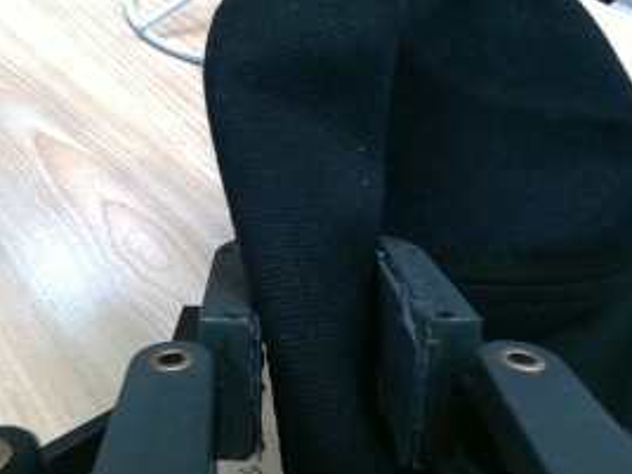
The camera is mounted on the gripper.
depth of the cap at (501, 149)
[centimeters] 15.4
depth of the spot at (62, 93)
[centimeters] 25.2
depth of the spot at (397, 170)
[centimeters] 14.2
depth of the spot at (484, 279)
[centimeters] 14.3
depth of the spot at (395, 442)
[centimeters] 8.7
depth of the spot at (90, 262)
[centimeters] 18.8
